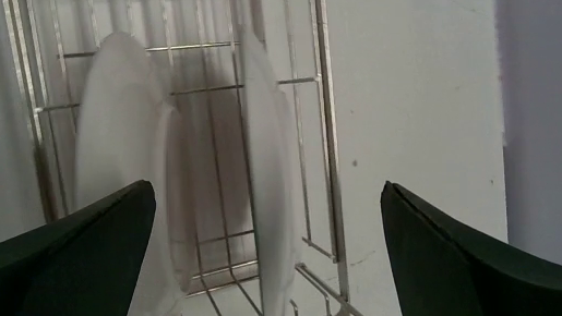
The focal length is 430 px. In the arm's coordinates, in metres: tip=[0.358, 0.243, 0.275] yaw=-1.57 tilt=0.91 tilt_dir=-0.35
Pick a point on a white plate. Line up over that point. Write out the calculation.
White plate: pixel (130, 132)
Spot straight below the gripper: (163, 147)
Error right in the image ≈ -0.040 m
Error up in the image ≈ 0.019 m
Image right, in the arm's axes = (cos(yaw), sin(yaw)) = (cos(-1.57), sin(-1.57)) = (0.001, -1.000)
Image up, in the arm's axes = (-sin(yaw), cos(yaw)) = (1.000, 0.001)
Move = error right · image right + error up · image up = -0.040 · (0.001, -1.000) + 0.019 · (1.000, 0.001) = (0.019, 0.040) m
Goal = tip + move = (0.358, 0.243) + (0.019, 0.040) = (0.377, 0.283) m
Distance to move = √(0.019² + 0.040²) = 0.044 m
Lined up before moving (within 0.02 m)? 0.044 ≥ 0.02, so no
